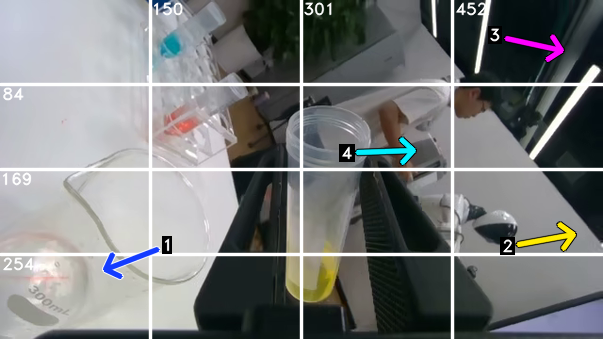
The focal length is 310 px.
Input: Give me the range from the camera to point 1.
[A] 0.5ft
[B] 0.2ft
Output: [A] 0.5ft
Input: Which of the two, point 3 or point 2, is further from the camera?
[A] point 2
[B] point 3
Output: [B] point 3
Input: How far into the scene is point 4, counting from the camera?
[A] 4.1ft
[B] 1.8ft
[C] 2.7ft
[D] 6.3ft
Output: [D] 6.3ft
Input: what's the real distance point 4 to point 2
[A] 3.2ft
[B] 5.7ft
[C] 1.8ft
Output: [B] 5.7ft
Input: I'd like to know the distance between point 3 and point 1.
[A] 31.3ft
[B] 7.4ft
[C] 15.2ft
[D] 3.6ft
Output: [C] 15.2ft
